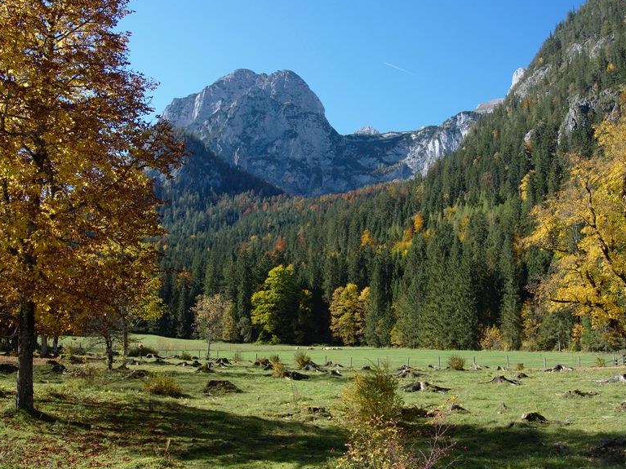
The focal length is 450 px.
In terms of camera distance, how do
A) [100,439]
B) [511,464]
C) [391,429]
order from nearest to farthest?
[391,429] → [511,464] → [100,439]

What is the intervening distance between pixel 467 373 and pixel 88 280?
2701 centimetres

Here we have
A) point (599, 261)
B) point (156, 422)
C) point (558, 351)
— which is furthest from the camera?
point (558, 351)

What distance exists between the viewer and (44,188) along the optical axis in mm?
13497

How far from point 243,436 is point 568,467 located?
8946mm

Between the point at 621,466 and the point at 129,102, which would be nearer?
the point at 621,466

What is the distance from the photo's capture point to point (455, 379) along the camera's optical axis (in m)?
27.2

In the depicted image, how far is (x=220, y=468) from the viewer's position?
34.5 feet

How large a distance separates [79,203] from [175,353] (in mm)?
44926

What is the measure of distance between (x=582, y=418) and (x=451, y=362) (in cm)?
2365

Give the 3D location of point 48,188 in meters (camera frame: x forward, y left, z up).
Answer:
(13.45, 7.41, 1.28)

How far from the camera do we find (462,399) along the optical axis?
19272 mm

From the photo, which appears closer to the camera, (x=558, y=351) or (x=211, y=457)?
(x=211, y=457)

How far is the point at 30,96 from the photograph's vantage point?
12374 mm

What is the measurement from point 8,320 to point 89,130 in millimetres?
7674

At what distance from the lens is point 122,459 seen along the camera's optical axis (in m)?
10.6

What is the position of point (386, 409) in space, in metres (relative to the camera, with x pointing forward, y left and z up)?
(13.22, -2.25, -5.32)

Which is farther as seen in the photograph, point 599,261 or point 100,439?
point 599,261

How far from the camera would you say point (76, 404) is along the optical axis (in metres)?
15.5

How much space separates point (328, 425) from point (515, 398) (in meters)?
8.97

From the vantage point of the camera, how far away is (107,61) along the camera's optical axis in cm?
1358

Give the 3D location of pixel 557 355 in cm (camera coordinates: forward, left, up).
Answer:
(5145, -2962, -1463)

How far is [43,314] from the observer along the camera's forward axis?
1351cm
